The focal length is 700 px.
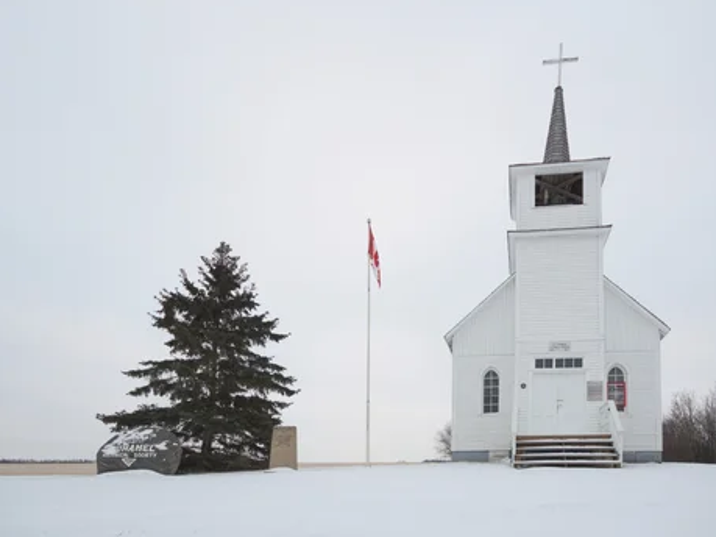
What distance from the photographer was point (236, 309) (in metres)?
24.1

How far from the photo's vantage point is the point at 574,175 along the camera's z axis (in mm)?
26078

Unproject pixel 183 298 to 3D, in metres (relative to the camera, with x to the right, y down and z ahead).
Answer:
(-5.85, 1.02, 23.49)

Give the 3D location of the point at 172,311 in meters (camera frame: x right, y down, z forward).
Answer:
(-6.18, 1.43, 23.34)

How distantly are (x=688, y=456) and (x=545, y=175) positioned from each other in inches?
979

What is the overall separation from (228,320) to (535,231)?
1128cm

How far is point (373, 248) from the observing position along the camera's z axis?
84.6ft

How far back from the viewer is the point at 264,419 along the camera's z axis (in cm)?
2290

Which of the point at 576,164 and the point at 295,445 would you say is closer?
the point at 295,445

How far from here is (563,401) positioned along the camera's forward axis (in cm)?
2399

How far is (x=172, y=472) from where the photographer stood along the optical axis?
17.4 metres

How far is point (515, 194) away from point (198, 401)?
13794 mm

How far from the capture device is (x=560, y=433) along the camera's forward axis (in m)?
23.8

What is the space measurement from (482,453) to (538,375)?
3.95 metres

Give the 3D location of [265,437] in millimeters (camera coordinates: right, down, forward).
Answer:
(-3056, 5616, 23281)

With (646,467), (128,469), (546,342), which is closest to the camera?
(128,469)

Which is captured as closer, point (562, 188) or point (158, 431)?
point (158, 431)

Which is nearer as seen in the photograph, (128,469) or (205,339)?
(128,469)

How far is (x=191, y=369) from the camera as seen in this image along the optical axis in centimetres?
2248

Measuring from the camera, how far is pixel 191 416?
21.9m

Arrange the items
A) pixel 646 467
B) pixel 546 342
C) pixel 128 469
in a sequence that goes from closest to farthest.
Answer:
pixel 128 469
pixel 646 467
pixel 546 342

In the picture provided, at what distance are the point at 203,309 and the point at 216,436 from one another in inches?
165

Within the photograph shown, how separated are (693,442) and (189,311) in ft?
112
